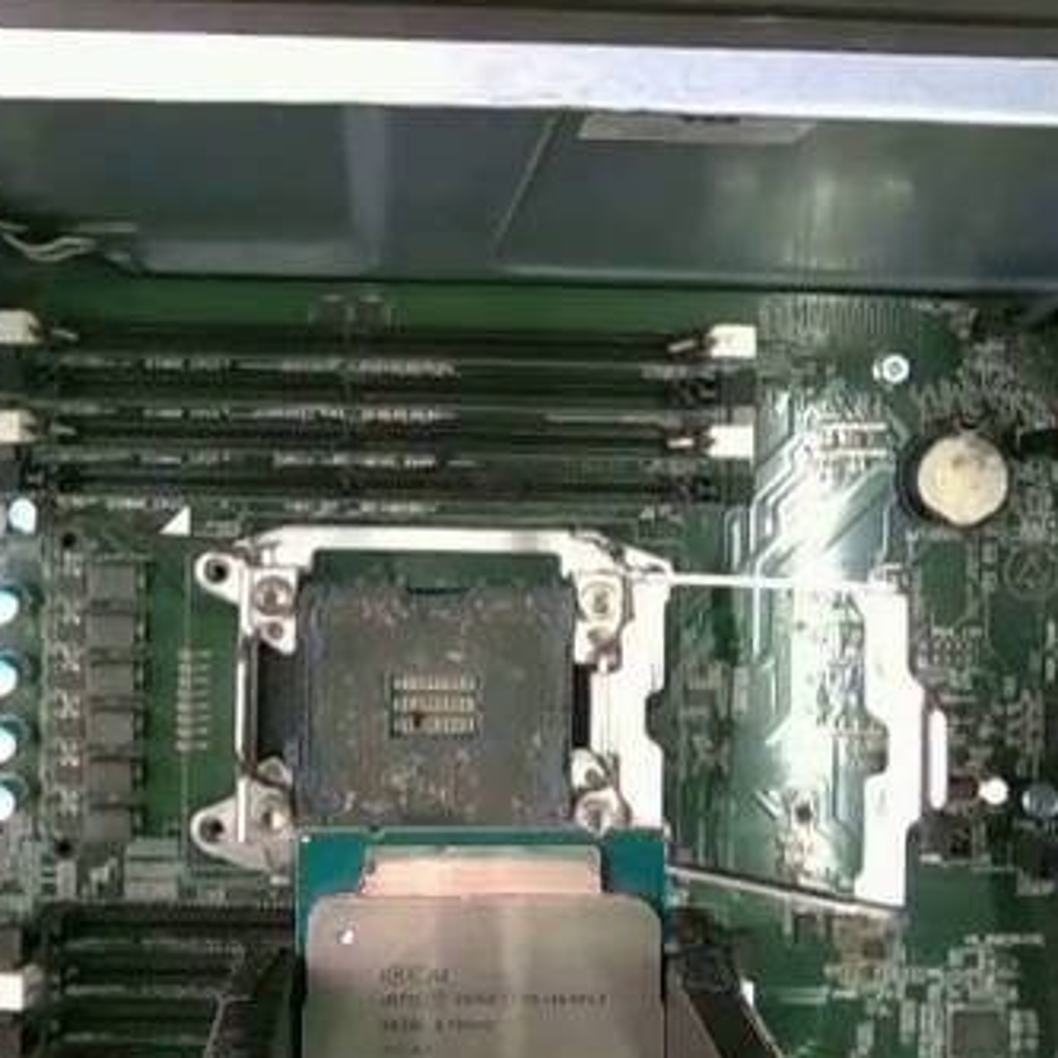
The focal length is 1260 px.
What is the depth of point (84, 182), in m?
0.207
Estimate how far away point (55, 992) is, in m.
0.263
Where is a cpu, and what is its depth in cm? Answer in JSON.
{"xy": [481, 1053], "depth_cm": 15.0}
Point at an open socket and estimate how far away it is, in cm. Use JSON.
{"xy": [427, 694], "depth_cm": 27.1}
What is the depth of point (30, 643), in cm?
27.1
